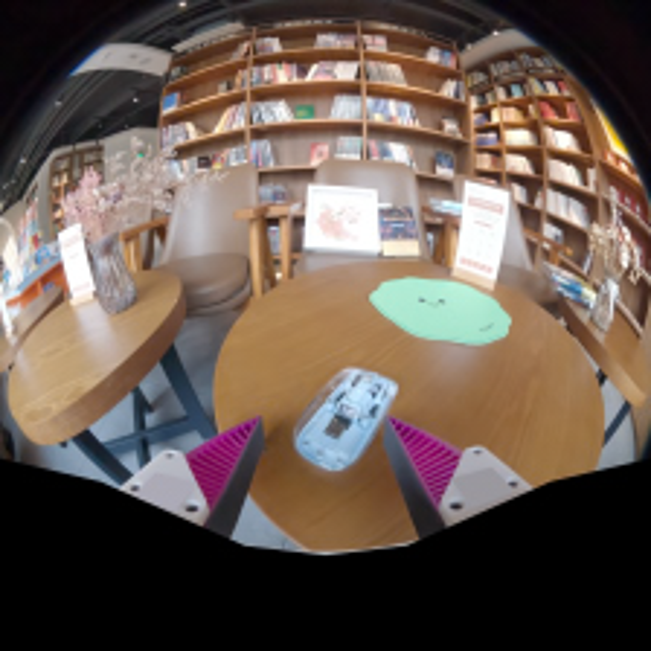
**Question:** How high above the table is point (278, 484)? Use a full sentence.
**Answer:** Measured up from the table, point (278, 484) is at 0.0 inches.

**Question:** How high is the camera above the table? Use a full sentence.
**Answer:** The camera is 7.3 inches above the table.

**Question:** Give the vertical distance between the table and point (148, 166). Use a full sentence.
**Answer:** Measured up from the table, point (148, 166) is at 10.2 inches.

